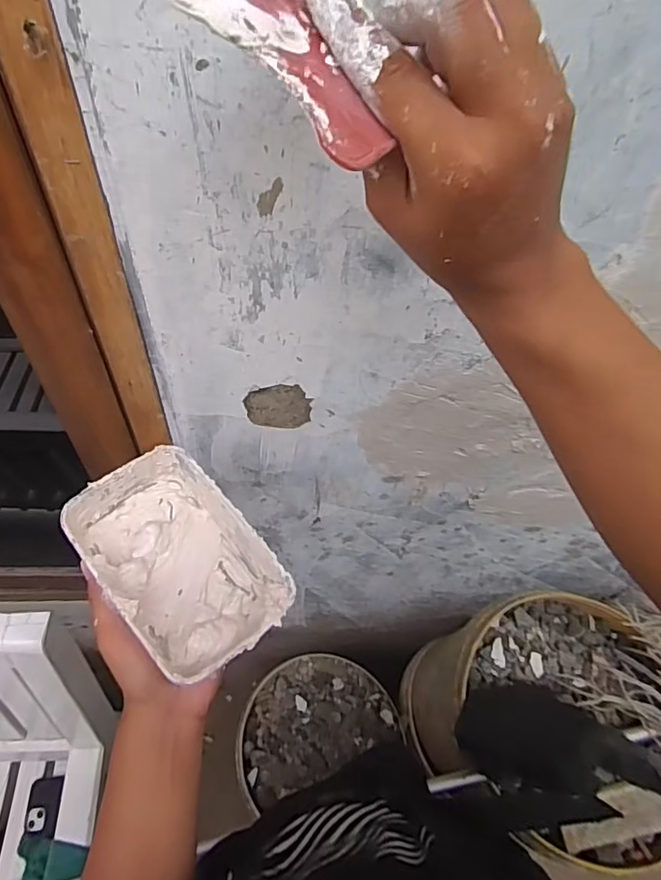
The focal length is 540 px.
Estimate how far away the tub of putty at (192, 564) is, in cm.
42.5
